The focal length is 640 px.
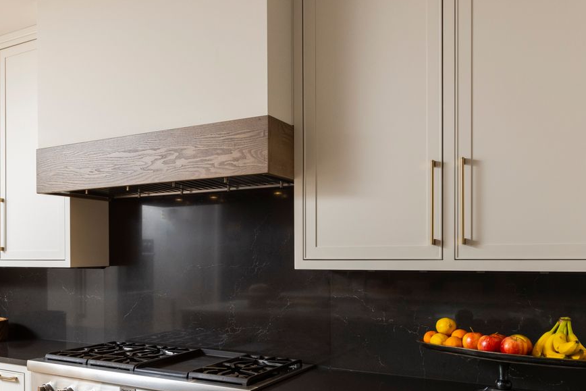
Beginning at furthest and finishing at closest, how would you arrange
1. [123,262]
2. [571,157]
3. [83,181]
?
1. [123,262]
2. [83,181]
3. [571,157]

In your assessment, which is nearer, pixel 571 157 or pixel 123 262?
pixel 571 157

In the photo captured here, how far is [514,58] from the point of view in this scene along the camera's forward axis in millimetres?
2322

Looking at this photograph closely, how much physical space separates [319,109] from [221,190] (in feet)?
2.10

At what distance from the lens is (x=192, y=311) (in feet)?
10.1

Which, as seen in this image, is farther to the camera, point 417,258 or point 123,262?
point 123,262

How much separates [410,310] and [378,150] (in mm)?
672

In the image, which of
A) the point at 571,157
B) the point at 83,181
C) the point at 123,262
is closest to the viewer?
the point at 571,157

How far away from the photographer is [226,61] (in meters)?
2.50

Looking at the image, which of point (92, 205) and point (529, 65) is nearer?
point (529, 65)

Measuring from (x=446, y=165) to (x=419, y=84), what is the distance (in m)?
0.30

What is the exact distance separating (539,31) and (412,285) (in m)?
0.99

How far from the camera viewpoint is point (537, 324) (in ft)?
8.13

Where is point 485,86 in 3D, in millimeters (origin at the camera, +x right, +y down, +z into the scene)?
(614, -349, 2344)

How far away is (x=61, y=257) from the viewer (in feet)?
10.0

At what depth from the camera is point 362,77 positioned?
2.51 meters

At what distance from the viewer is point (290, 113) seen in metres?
2.59

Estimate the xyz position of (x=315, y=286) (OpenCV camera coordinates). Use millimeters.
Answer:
(87, 401, 2818)

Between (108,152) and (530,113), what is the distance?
1579mm

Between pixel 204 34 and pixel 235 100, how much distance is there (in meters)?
0.32

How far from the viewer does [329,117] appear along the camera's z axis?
2549mm

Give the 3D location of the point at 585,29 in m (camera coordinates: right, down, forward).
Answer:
(0.87, -0.49, 2.25)

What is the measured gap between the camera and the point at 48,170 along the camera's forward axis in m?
2.80
